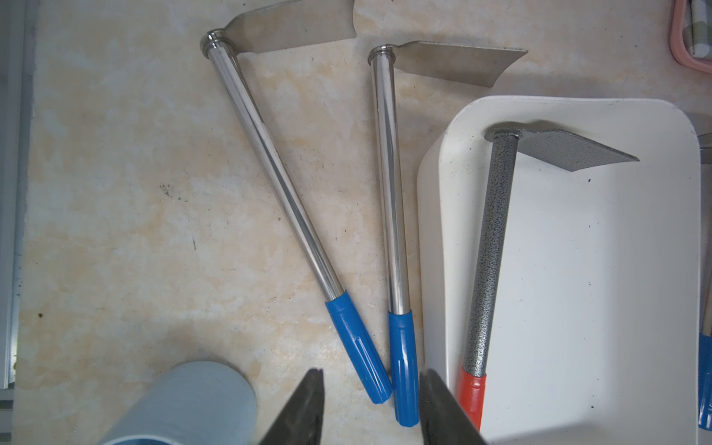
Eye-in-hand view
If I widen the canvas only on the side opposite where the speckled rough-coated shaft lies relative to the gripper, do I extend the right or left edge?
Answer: left
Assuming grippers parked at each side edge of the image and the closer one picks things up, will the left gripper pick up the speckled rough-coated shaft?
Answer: no
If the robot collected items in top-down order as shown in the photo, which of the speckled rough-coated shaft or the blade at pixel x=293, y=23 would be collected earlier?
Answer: the blade
